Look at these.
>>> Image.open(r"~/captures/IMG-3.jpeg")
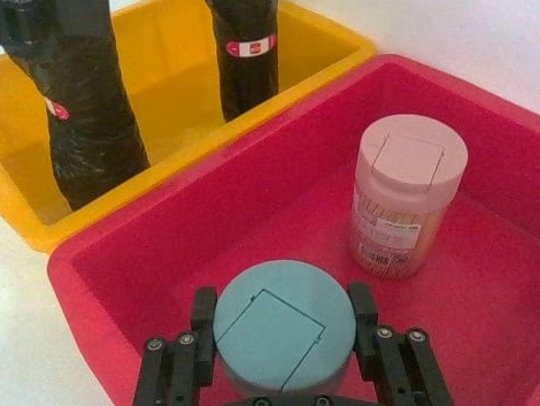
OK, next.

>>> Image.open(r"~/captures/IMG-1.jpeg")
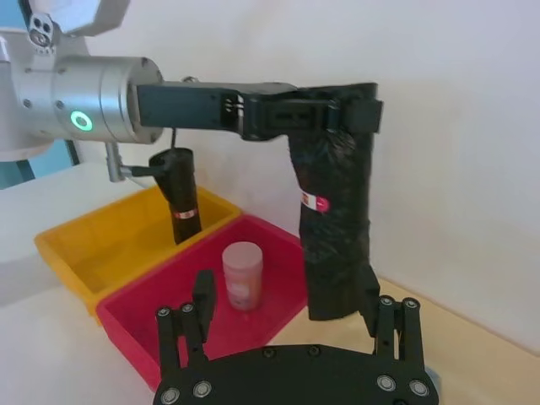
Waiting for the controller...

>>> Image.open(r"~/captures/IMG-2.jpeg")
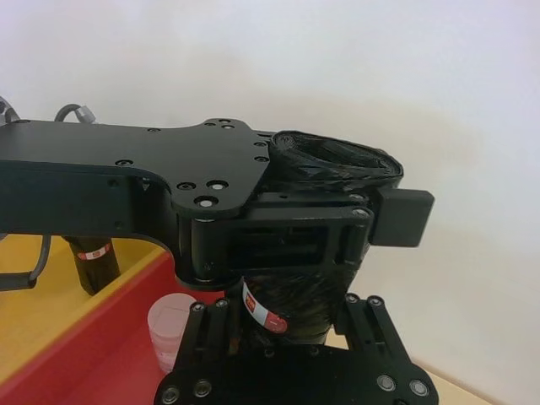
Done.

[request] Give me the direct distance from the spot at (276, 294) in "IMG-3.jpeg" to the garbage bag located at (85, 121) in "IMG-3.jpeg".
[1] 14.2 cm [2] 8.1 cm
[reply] [1] 14.2 cm
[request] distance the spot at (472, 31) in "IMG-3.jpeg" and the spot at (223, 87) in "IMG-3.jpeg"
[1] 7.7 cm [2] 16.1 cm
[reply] [2] 16.1 cm
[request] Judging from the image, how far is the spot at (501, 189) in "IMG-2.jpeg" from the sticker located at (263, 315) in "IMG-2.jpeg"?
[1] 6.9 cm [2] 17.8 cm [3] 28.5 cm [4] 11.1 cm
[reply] [2] 17.8 cm
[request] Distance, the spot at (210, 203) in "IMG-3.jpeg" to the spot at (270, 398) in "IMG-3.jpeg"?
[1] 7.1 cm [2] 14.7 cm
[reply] [2] 14.7 cm
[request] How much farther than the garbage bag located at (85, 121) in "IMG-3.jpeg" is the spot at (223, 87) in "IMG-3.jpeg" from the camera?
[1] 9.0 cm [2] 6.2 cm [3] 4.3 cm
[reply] [1] 9.0 cm
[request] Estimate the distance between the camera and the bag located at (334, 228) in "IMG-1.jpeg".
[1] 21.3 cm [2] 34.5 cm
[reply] [1] 21.3 cm
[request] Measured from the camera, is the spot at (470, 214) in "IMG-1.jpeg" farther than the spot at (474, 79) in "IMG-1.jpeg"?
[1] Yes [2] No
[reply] [1] Yes
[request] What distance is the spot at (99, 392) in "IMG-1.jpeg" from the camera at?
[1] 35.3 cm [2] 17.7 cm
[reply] [1] 35.3 cm
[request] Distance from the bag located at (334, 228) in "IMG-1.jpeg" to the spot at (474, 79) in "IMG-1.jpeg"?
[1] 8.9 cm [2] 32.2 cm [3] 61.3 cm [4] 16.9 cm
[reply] [4] 16.9 cm
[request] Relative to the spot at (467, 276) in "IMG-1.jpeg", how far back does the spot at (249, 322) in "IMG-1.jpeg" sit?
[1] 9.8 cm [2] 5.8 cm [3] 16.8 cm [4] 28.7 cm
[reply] [1] 9.8 cm
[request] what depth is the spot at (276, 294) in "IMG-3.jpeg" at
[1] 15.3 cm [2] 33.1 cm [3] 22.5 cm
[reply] [1] 15.3 cm
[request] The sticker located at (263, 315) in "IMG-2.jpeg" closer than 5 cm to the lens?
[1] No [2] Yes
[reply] [1] No
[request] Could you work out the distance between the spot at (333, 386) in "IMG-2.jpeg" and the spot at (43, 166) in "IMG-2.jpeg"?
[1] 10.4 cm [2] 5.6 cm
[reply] [1] 10.4 cm
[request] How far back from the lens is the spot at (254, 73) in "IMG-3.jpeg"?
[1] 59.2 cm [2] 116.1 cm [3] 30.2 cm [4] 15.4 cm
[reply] [3] 30.2 cm
